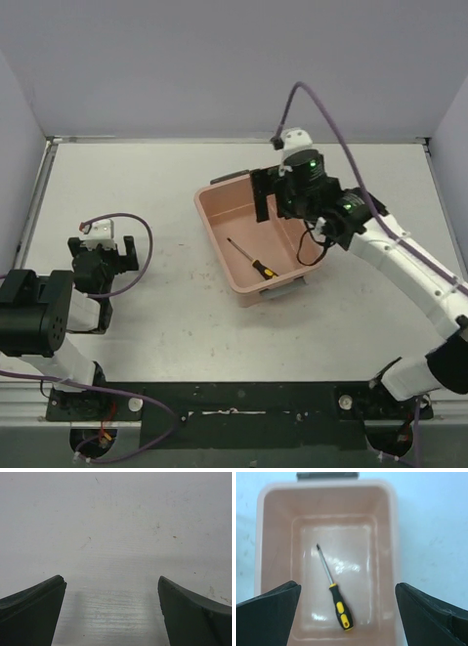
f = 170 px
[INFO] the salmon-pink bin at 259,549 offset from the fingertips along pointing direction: 9.6 centimeters.
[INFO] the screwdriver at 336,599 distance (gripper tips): 22.2 centimeters.
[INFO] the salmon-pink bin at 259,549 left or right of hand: Left.
